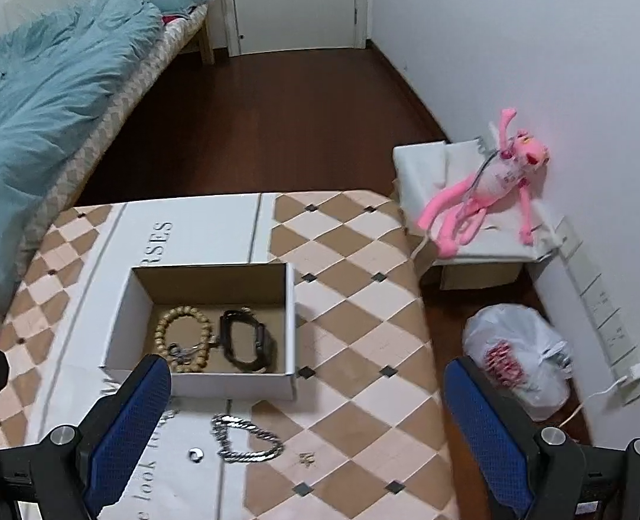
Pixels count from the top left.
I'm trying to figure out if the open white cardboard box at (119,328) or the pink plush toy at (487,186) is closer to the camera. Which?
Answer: the open white cardboard box
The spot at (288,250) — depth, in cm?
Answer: around 46.7 centimetres
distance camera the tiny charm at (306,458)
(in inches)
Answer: around 11.9 inches
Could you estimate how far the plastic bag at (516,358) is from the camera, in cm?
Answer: around 63.2 centimetres
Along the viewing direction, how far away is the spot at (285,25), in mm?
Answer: around 2046 millimetres
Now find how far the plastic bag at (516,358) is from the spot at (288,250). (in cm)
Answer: around 50.7 centimetres
